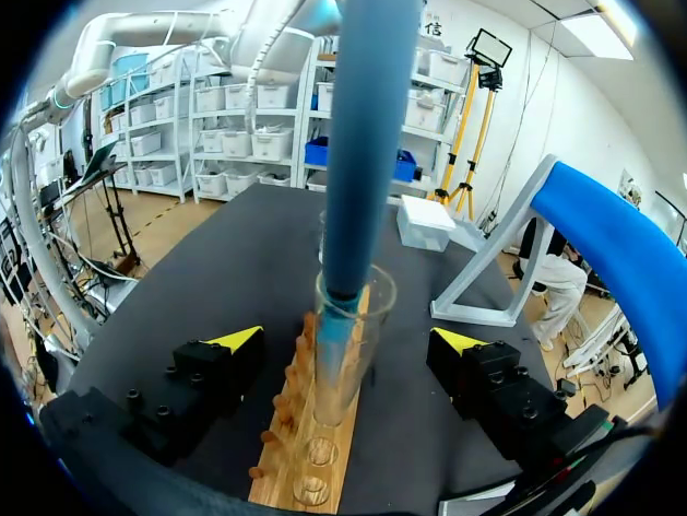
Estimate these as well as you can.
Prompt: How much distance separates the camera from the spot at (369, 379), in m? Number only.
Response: 0.234

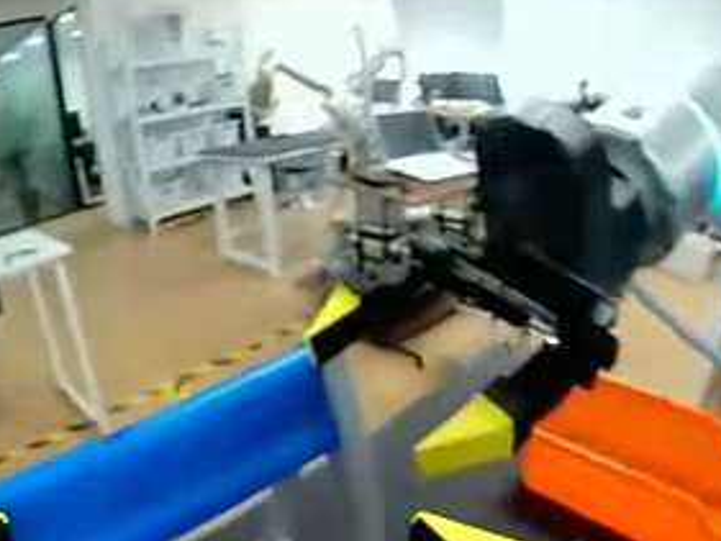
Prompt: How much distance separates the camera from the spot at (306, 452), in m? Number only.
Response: 0.313

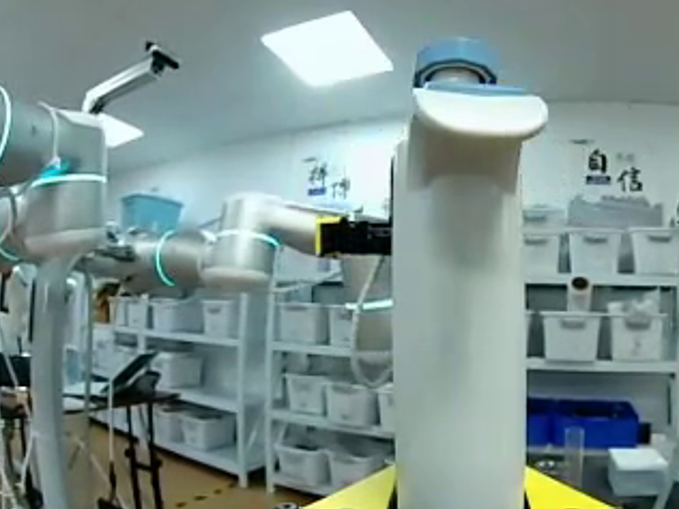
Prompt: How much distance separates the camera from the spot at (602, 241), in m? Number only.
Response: 1.929

